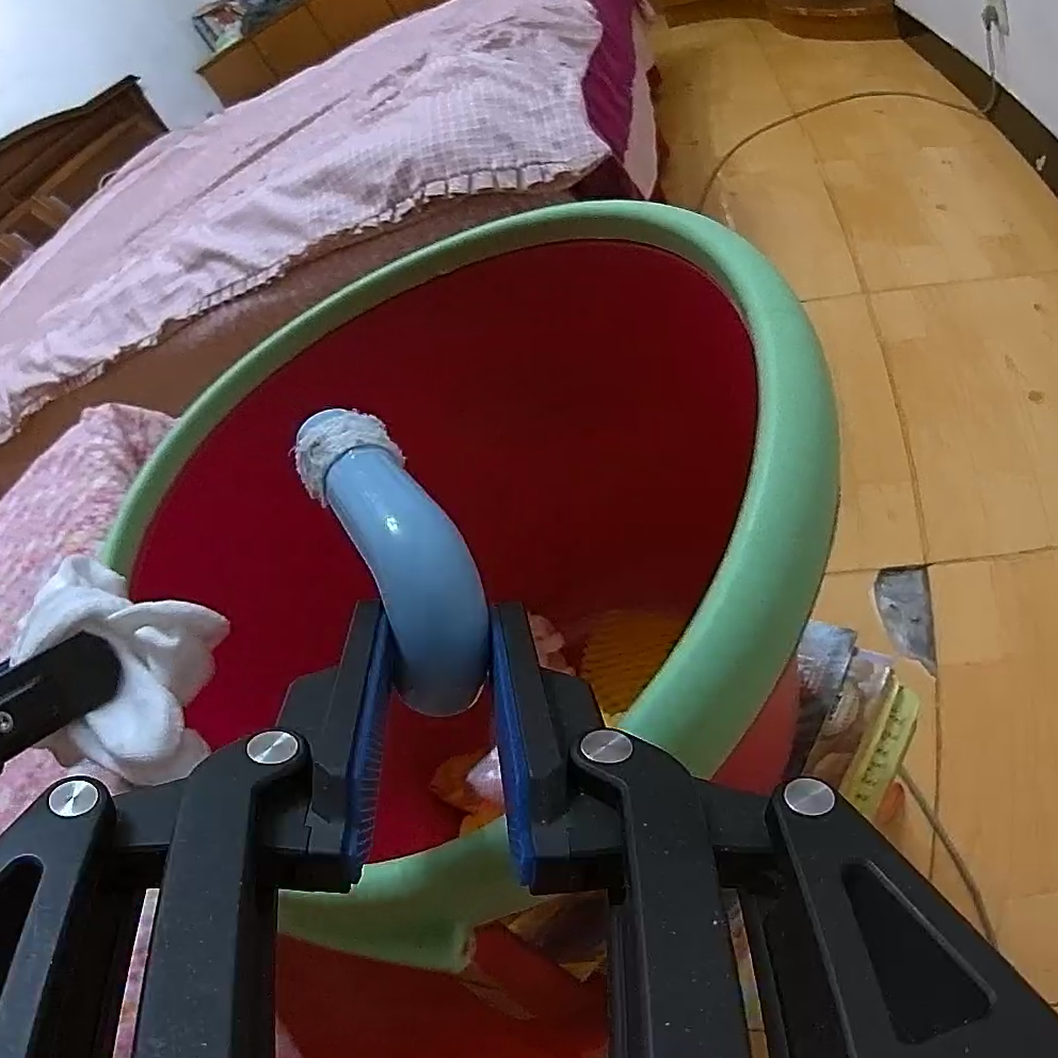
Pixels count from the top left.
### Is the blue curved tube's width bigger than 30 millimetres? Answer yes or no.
No.

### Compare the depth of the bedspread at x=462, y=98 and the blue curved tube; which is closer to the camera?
The blue curved tube.

